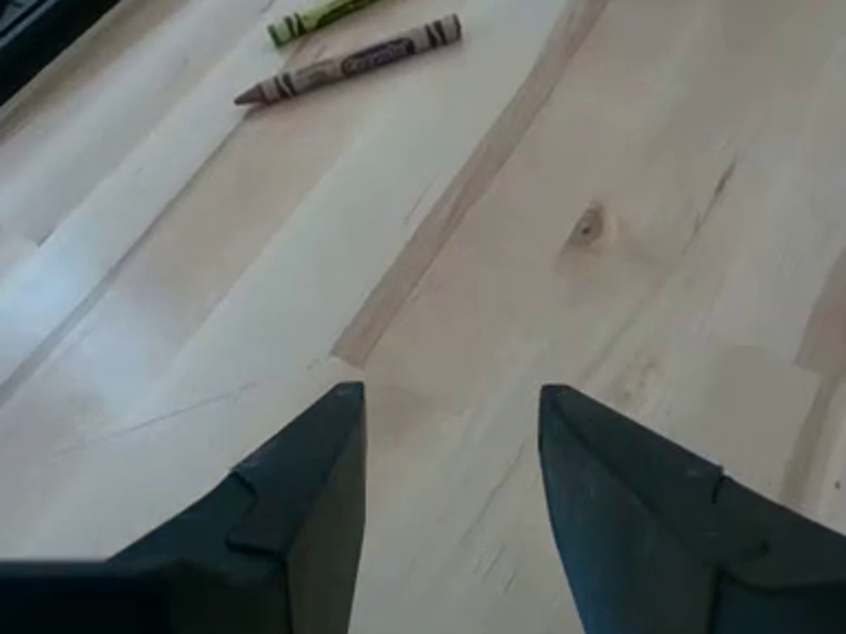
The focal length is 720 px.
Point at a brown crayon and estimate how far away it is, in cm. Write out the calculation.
Position in the image: (435, 34)
Opposite edges: (234, 102), (460, 26)
Size in the image = √((460 − 234)² + (102 − 26)²) = 238 px
True size ≈ 9.2 cm
Depth = focal length × true size / size in the image = 720 × 9.2 / 238 = 27.8 cm
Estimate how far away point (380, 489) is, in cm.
17.7
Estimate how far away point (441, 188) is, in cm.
23.0
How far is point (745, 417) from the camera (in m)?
0.164
